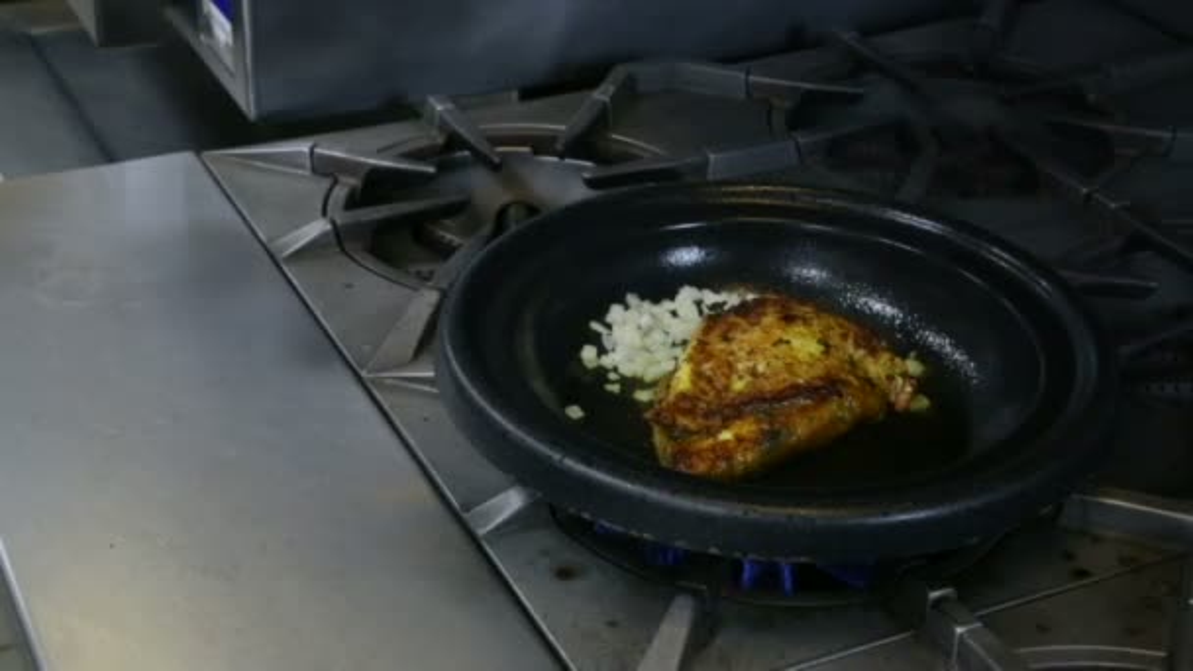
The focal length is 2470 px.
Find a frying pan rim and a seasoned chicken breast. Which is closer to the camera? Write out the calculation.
Frying pan rim: at (809, 507), depth ≈ 105.2 cm
Seasoned chicken breast: at (774, 387), depth ≈ 120.2 cm
Compare the depths: 105.2 < 120.2
Closer: frying pan rim
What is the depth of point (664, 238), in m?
1.307
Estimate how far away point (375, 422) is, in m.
1.220
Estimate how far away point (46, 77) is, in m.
1.647
